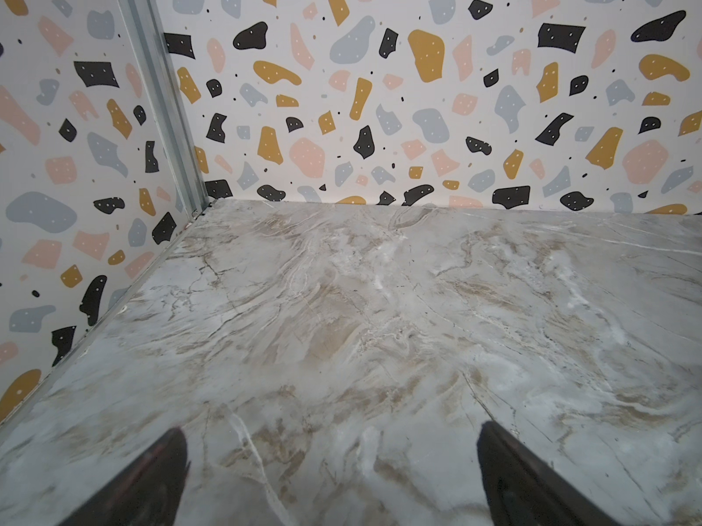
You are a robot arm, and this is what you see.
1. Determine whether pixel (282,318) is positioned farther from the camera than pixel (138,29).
Nope
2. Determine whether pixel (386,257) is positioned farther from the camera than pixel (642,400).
Yep
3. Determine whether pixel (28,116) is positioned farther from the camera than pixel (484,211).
Nope
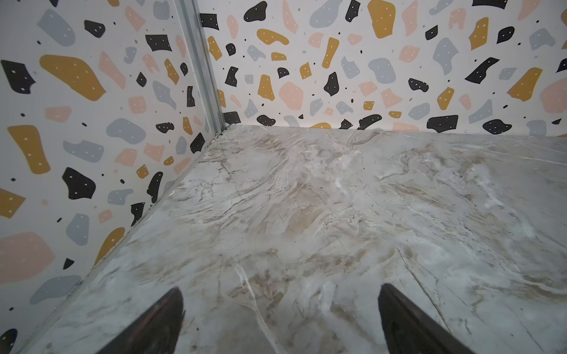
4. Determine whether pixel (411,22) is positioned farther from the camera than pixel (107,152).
Yep
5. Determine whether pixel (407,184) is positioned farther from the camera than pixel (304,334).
Yep
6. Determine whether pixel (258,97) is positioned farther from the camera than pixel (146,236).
Yep
